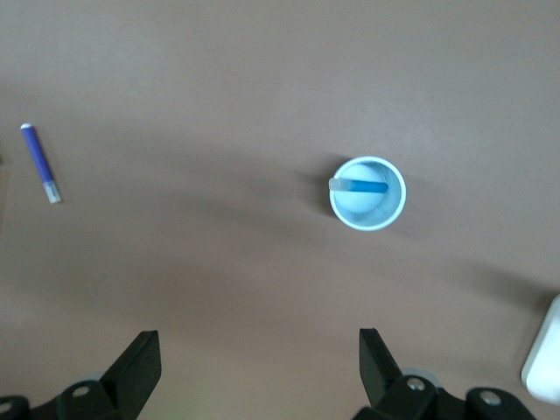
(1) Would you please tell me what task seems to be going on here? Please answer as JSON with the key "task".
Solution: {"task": "putting markers into a cup"}
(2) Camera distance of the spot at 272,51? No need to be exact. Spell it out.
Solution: forty-eight centimetres
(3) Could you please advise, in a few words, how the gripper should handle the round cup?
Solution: Grip it gently, keeping it upright
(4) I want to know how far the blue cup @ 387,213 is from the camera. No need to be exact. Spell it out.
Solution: forty-three centimetres
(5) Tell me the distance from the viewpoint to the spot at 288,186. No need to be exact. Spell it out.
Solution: fifty-one centimetres
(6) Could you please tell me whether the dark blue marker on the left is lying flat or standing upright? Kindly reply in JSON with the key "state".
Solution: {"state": "lying flat"}
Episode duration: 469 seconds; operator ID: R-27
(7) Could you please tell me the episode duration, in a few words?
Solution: 469 seconds
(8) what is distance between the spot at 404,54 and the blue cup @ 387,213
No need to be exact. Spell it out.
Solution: twenty-two centimetres
